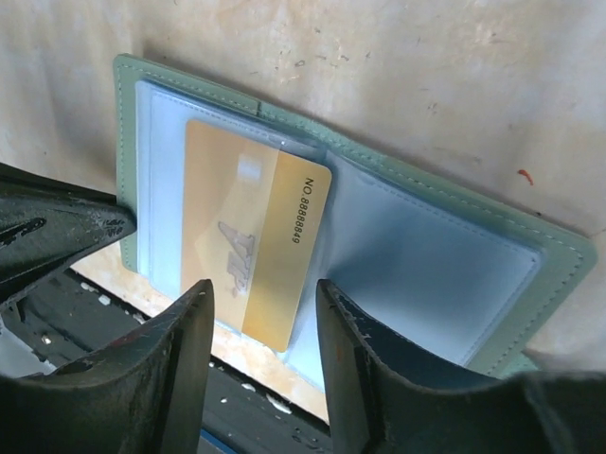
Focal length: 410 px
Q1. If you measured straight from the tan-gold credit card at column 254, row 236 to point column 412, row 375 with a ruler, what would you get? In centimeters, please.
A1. 8.8 cm

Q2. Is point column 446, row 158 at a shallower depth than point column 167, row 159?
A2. yes

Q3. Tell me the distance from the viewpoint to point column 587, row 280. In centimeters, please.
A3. 11.1 cm

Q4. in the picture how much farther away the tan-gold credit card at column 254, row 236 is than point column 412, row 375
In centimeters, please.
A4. 7.8 cm

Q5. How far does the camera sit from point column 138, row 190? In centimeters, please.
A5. 16.5 cm

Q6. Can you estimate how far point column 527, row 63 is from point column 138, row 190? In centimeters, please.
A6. 13.9 cm

